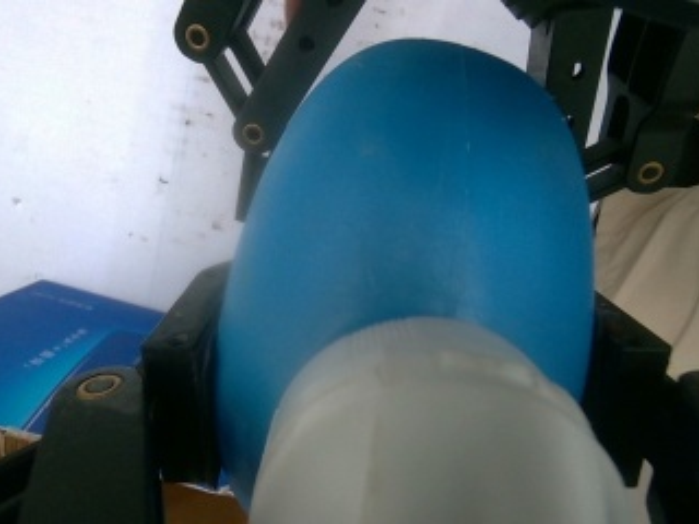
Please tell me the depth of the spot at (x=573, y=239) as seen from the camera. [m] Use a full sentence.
The camera sees the spot at (x=573, y=239) at a depth of 0.073m.
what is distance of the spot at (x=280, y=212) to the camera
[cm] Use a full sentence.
The camera sees the spot at (x=280, y=212) at a depth of 7.2cm.
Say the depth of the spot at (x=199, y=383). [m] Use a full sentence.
Relative to the camera, the spot at (x=199, y=383) sits at a depth of 0.075m.
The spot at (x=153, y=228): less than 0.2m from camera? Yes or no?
No
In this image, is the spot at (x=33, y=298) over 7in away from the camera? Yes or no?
Yes
